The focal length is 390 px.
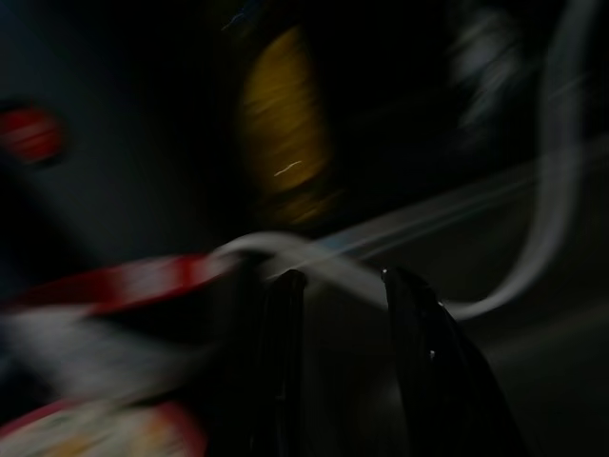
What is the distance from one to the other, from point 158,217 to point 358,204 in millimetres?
184

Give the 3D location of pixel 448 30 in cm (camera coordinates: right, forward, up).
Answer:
(13.9, 38.2, 19.7)

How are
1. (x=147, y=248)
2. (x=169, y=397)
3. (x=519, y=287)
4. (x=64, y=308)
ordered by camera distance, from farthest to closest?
(x=519, y=287), (x=147, y=248), (x=169, y=397), (x=64, y=308)

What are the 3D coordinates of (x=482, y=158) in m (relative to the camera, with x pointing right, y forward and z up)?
(0.173, 0.385, 0.070)

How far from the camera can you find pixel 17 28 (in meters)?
0.22

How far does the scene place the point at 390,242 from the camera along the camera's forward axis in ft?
1.20

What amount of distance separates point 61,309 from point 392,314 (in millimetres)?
150

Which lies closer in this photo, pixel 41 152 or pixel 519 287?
pixel 41 152

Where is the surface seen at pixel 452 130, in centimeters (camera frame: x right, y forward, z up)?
(15.3, 41.1, 10.4)

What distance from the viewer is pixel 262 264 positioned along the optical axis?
1.134 feet

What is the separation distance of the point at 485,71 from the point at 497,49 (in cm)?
2.0

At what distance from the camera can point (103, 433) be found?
213 mm

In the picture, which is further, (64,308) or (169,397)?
(169,397)

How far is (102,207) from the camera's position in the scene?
27.9 centimetres

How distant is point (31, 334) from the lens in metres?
0.17

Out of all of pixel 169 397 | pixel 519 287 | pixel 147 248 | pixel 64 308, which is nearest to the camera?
pixel 64 308

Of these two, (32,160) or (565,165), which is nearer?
(32,160)

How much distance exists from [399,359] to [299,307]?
0.085 ft

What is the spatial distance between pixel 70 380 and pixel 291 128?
0.25m

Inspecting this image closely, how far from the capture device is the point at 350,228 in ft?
1.21

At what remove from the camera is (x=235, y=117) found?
0.34 m

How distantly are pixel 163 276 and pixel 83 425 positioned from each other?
0.10 metres

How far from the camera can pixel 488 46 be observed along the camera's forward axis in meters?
0.34
